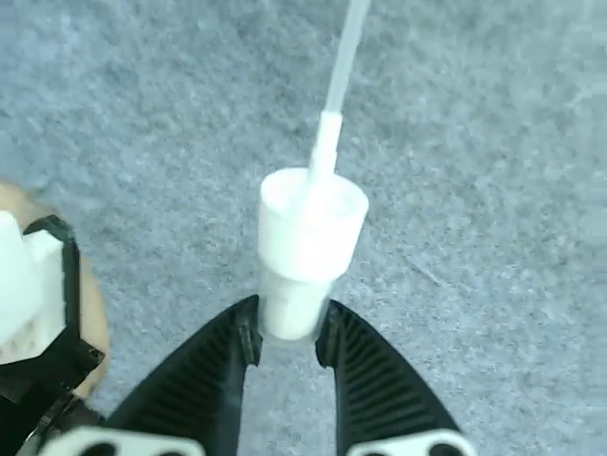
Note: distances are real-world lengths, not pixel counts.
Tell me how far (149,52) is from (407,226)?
121 mm

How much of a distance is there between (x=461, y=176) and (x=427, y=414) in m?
0.114

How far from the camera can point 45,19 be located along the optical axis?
151mm

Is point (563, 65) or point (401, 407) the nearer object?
point (401, 407)

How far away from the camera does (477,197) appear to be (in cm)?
17.8

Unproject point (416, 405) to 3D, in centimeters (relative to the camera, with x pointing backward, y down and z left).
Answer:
(-8.6, 3.5, -2.1)

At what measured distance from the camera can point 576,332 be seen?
0.206m

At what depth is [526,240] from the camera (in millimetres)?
186

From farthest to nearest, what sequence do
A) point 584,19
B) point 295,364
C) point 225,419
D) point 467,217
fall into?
point 295,364, point 467,217, point 584,19, point 225,419

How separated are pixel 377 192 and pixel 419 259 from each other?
0.038 m

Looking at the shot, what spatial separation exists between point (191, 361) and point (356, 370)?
0.037 metres

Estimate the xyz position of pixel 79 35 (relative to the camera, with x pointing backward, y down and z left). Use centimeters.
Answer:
(-15.4, -6.9, 8.4)

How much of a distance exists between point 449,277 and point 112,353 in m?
0.169

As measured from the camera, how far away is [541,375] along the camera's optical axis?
0.217 m

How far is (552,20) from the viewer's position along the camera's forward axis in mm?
151

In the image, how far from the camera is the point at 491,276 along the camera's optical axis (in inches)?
7.64

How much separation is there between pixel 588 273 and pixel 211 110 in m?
0.177

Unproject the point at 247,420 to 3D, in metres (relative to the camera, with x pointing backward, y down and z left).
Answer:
(-0.235, 0.105, 0.037)

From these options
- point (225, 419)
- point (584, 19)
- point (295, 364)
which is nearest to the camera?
point (225, 419)

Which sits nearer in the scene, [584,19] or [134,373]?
[584,19]

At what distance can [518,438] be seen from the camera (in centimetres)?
23.6

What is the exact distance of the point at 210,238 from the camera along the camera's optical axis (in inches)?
7.43

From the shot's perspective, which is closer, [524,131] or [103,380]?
[524,131]
